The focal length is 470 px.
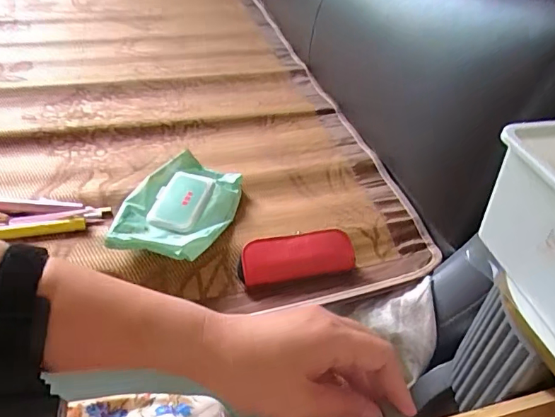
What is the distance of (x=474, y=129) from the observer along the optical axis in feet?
2.599

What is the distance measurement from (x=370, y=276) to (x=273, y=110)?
0.434 m

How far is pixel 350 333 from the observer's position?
0.920 ft

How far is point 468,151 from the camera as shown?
32.13 inches

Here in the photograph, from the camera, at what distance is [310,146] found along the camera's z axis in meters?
0.791

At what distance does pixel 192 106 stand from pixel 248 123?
12.3 cm

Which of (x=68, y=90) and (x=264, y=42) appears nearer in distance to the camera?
(x=68, y=90)

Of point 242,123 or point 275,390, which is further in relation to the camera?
point 242,123

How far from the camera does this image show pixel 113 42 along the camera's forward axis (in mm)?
1145

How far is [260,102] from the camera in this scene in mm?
889

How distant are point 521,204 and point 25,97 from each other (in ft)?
2.840

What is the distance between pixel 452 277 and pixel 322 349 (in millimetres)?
340

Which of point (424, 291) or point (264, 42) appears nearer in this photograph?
point (424, 291)

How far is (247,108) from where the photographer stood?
2.906 feet

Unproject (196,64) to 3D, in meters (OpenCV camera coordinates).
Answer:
(-0.186, -0.328, 1.062)

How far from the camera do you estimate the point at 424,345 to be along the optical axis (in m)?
0.527

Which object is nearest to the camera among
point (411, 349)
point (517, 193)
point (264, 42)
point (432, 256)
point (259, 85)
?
point (517, 193)

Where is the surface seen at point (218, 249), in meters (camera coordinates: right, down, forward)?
(-0.076, 0.052, 0.596)

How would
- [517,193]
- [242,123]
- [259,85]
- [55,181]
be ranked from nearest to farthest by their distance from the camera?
[517,193] < [55,181] < [242,123] < [259,85]

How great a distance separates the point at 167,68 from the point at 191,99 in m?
0.182

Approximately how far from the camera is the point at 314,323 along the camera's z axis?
0.911 feet

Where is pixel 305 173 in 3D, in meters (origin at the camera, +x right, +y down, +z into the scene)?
(0.044, -0.054, 0.722)

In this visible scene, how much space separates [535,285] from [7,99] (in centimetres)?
89.8
